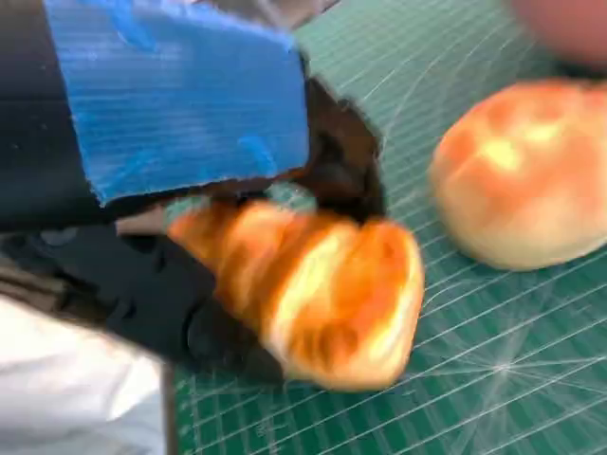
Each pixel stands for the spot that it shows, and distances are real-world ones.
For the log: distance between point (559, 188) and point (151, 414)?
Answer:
~65.7 centimetres
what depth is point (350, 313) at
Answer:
~11.7 centimetres
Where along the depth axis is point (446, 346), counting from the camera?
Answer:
~13.9 centimetres
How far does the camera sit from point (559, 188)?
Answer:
~11.8 centimetres
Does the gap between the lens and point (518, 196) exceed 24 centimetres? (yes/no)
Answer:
no
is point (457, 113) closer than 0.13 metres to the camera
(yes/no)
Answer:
no
